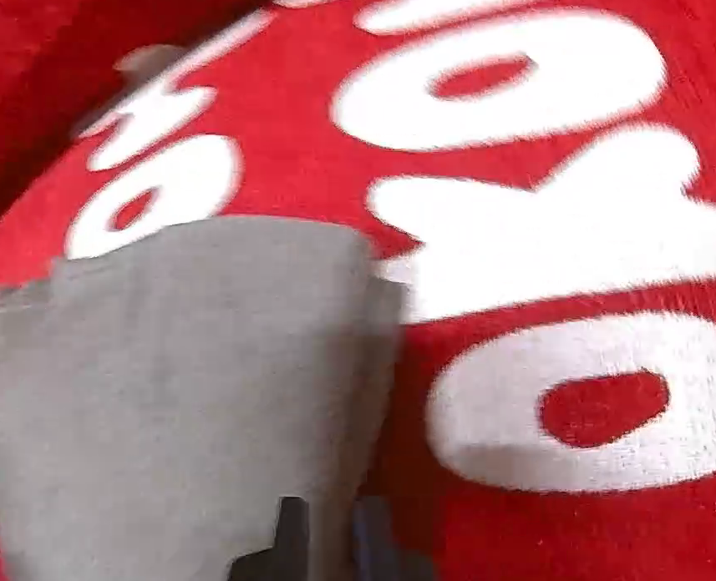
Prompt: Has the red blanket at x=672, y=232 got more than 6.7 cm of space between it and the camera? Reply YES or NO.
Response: YES.

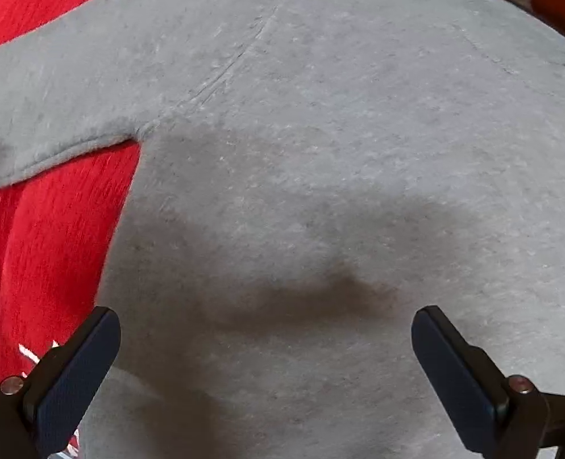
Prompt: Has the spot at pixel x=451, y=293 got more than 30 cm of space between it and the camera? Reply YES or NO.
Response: NO.

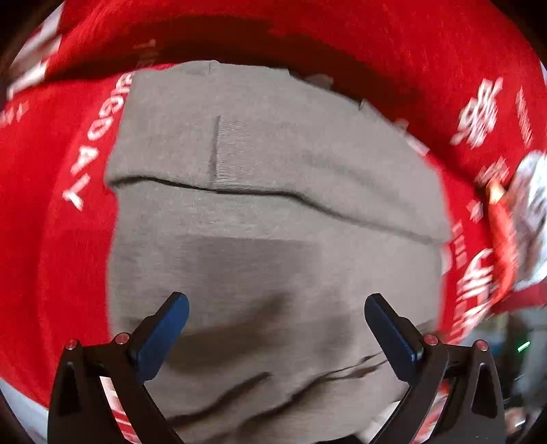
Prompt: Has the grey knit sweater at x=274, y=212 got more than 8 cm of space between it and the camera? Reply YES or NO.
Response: YES.

